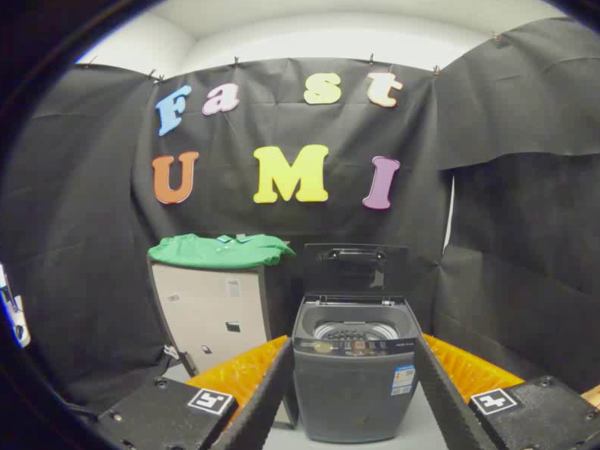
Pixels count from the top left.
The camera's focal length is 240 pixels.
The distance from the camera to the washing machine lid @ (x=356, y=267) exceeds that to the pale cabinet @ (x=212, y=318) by twenty centimetres.
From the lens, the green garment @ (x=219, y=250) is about sixty-one centimetres away.
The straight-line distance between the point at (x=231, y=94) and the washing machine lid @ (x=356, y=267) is one hundred twenty centimetres.
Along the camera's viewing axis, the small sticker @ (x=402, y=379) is forty-nine centimetres out.
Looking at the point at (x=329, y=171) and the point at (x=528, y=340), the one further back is the point at (x=329, y=171).
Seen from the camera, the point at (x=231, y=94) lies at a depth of one hundred eleven centimetres.
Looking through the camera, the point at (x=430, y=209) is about one hundred four centimetres away.
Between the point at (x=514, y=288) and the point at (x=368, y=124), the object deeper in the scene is the point at (x=368, y=124).
